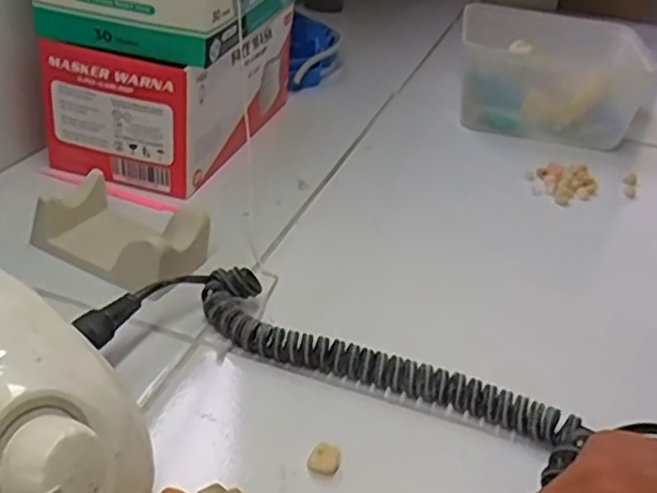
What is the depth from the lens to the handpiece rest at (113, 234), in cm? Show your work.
Edge pixels: (37, 201), (202, 265)
Physical span across the view ≈ 9.6 cm
Apparent span = √((202 − 37)² + (265 − 201)²) = 177 px
Focal length ≈ 720 px
Depth = focal length × physical span ÷ apparent span = 720 × 9.6 ÷ 177 = 39.1 cm
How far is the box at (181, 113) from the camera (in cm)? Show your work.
Edge pixels: (41, 94), (287, 94)
Physical span across the view ≈ 17.8 cm
Apparent span = 287 − 41 = 246 px
Depth = focal length × physical span ÷ apparent span = 720 × 17.8 ÷ 246 = 52.1 cm
